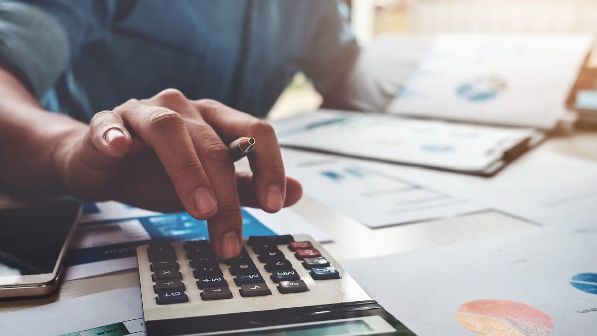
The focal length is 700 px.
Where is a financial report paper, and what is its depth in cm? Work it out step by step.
Position in the image: (495, 78)
Edges: (391, 101), (581, 66)
Apparent size = sqrt((581 - 391)^2 + (101 - 66)^2) = 193 px
Real size ≈ 23.9 cm
Depth = focal length * real size / apparent size = 700 * 23.9 / 193 = 86.7 cm
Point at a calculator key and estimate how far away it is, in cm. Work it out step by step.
Position in the image: (270, 239)
Edges: (247, 241), (293, 239)
Apparent size = sqrt((293 - 247)^2 + (241 - 239)^2) = 46 px
Real size ≈ 2.8 cm
Depth = focal length * real size / apparent size = 700 * 2.8 / 46 = 42.6 cm
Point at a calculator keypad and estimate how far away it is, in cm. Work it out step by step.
Position in the image: (236, 269)
Edges: (151, 275), (333, 266)
Apparent size = sqrt((333 - 151)^2 + (275 - 266)^2) = 182 px
Real size ≈ 9.8 cm
Depth = focal length * real size / apparent size = 700 * 9.8 / 182 = 37.7 cm
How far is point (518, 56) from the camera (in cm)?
88.8
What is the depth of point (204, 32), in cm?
90.5
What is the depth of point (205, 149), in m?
0.426
